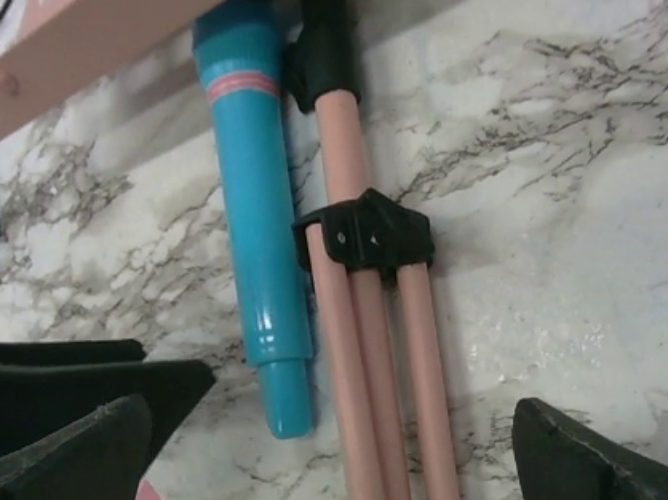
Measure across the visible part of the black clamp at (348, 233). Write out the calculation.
Real size ≈ 5.5 cm
Edges: (294, 233), (430, 233)
Size in pixels = 430 - 294 = 136 px
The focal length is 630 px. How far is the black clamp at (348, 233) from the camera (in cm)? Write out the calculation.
Distance from the camera = focal length · real size / size in pixels = 630 · 5.5 / 136 = 25.5 cm
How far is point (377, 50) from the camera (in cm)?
29.9
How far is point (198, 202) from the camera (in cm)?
36.2
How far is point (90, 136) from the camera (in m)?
0.427
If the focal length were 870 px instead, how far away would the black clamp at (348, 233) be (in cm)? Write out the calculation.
Distance from the camera = focal length · real size / size in pixels = 870 · 5.5 / 136 = 35.2 cm
